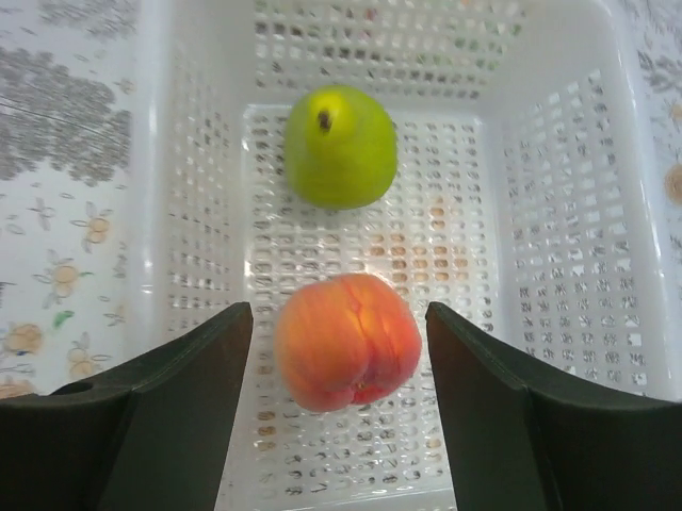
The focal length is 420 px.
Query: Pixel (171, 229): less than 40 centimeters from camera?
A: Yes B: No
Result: A: Yes
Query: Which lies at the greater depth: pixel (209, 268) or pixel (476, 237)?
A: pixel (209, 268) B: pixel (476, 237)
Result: B: pixel (476, 237)
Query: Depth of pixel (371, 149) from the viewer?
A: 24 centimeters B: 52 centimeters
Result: A: 24 centimeters
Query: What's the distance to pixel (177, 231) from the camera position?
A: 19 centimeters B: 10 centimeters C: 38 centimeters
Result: A: 19 centimeters
